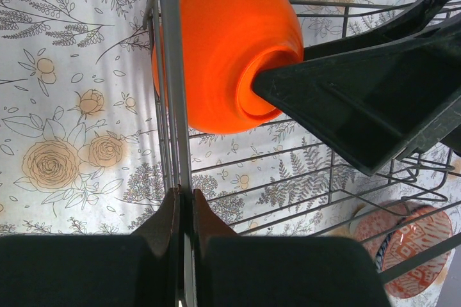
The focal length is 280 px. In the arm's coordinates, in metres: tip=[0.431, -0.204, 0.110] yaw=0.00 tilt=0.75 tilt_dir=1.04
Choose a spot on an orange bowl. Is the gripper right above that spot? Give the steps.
Orange bowl: pixel (241, 33)
Where the gripper would land: (140, 153)
Offset right in the picture ≈ 0.034 m
Offset up in the picture ≈ 0.083 m
Picture right, in the arm's axes = (cos(yaw), sin(yaw)) = (cos(0.00), sin(0.00)) = (1.000, 0.000)
Picture up, in the arm's axes = (-sin(yaw), cos(yaw)) = (0.000, 1.000)
Move = offset right * picture right + offset up * picture up = 0.034 * (1.000, 0.000) + 0.083 * (0.000, 1.000) = (0.034, 0.083) m
New position = tip + move = (0.431, -0.204) + (0.034, 0.083) = (0.465, -0.121) m
Length of the move = sqrt(0.034^2 + 0.083^2) = 0.090 m
Lined up (within 0.02 m)? 0.090 >= 0.02, so no
